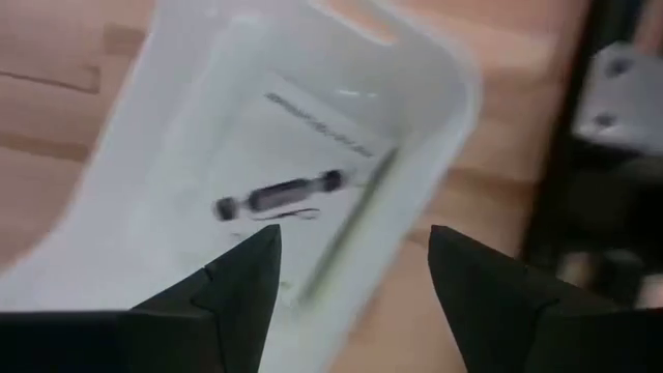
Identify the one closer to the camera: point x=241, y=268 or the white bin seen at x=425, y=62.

Point x=241, y=268.

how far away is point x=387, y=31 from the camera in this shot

20.0 centimeters.

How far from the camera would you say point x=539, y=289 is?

6.6 centimeters.

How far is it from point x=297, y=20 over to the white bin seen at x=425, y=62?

8.0 centimeters.

